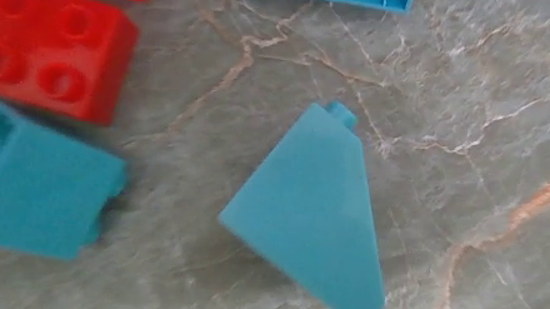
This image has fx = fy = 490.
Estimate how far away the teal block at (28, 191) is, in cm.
12.4
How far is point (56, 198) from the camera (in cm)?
12.8
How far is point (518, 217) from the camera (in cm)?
16.4
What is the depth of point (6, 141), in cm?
11.7
